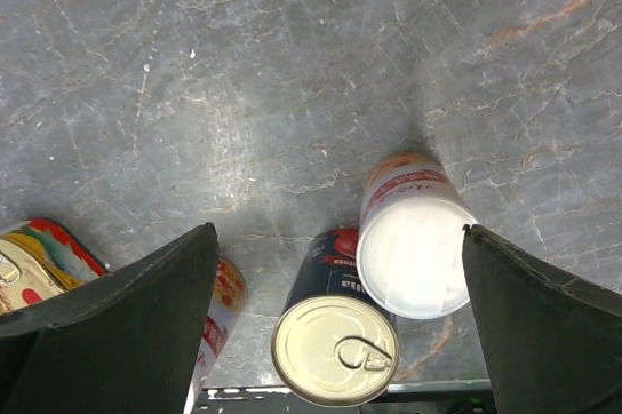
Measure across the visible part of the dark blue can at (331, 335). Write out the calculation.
True size ~ 9.4 cm
Edges: (301, 264), (361, 404)
Size in the image = sqrt((361 - 301)**2 + (404 - 264)**2) = 152 px
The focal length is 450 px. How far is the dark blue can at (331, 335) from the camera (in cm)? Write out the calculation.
Depth = focal length * true size / size in the image = 450 * 9.4 / 152 = 27.8 cm
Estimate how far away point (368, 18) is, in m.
0.306
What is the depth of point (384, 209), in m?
0.218
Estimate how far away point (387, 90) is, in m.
0.318
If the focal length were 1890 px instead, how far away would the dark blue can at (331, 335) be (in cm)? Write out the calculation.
Depth = focal length * true size / size in the image = 1890 * 9.4 / 152 = 116.9 cm
